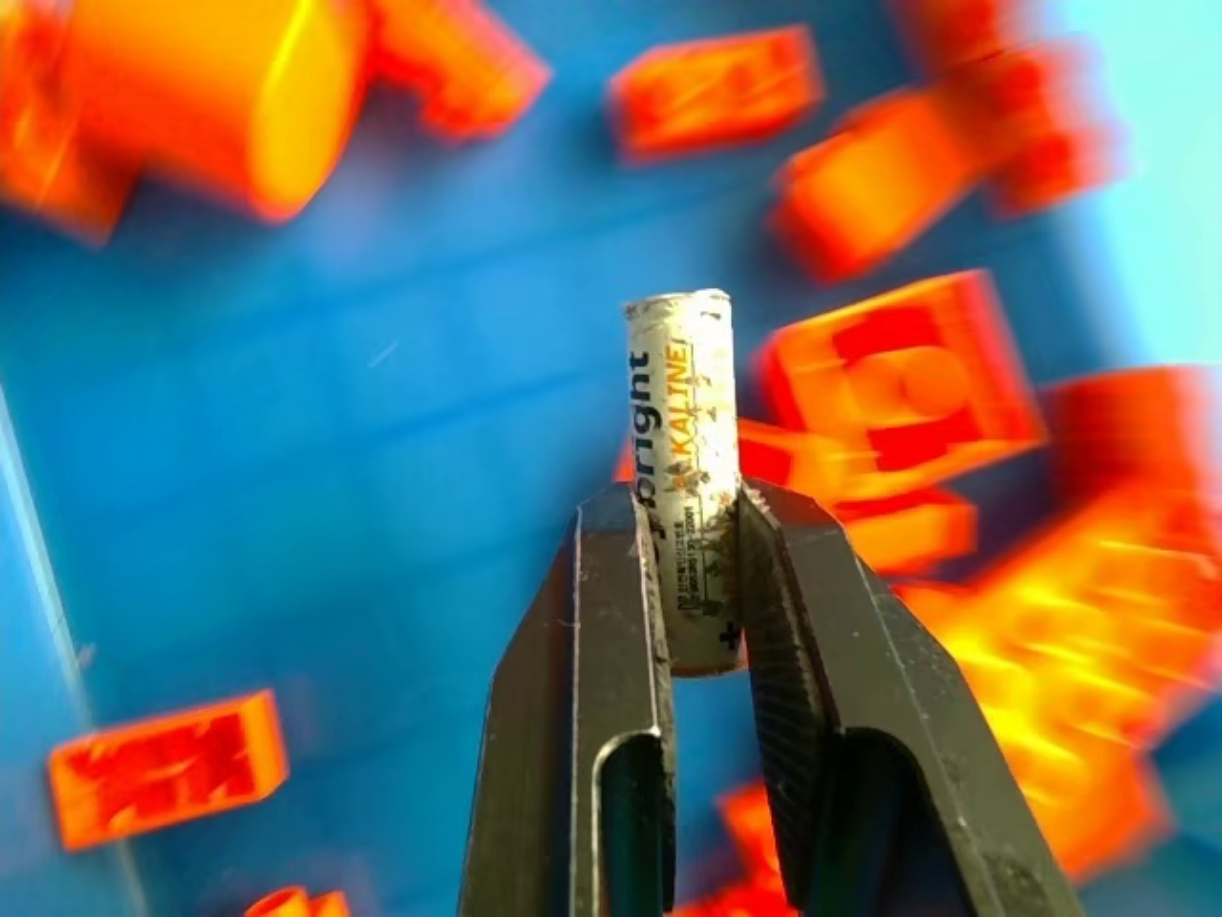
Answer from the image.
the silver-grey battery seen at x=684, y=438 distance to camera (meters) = 0.09
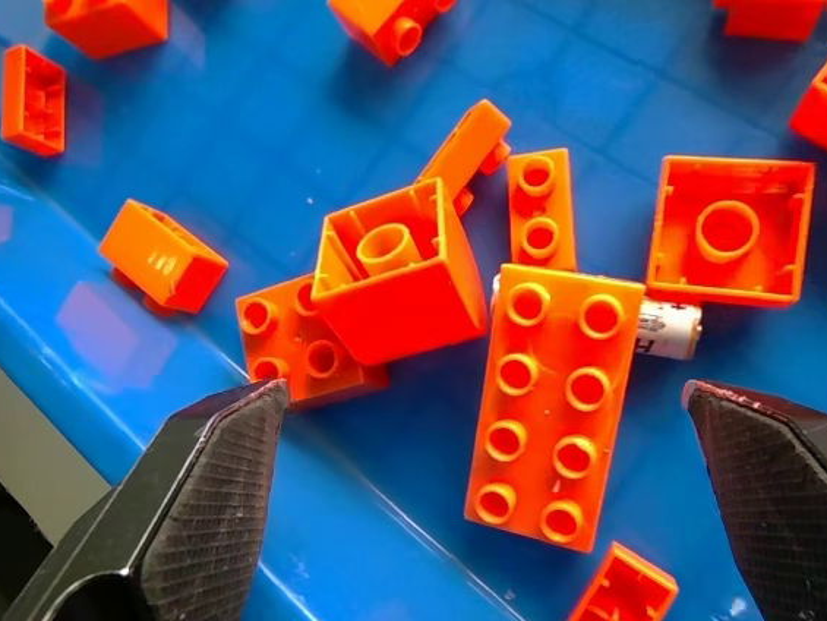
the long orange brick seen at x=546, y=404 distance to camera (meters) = 0.13
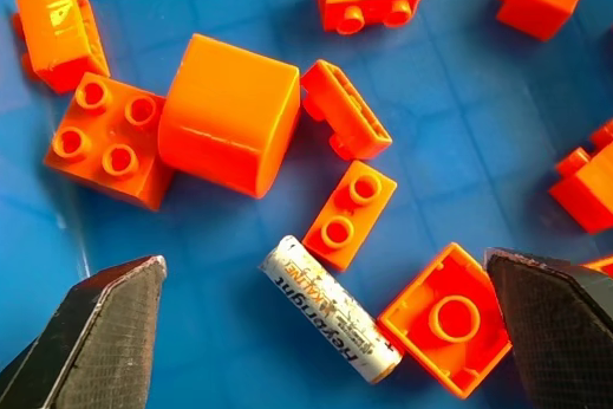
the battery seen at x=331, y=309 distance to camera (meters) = 0.13
